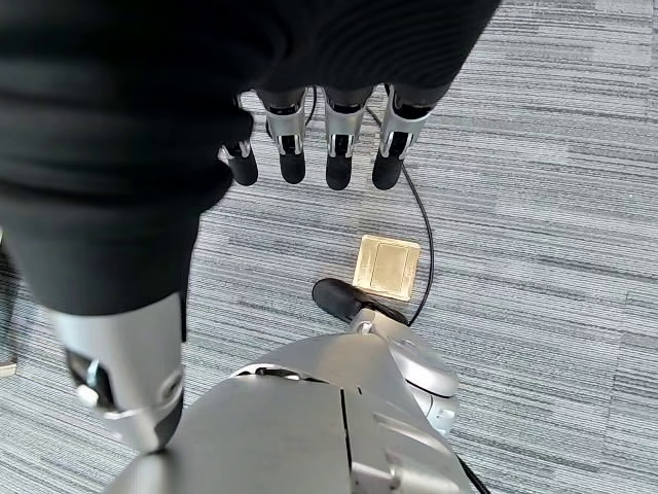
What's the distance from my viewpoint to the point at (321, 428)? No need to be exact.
10 centimetres
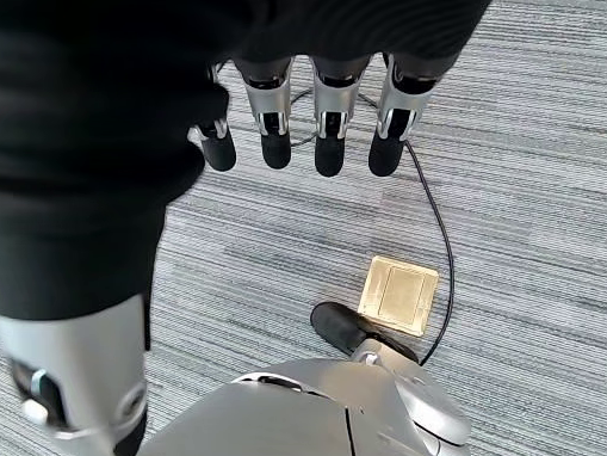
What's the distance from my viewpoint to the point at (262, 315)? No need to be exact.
62 centimetres
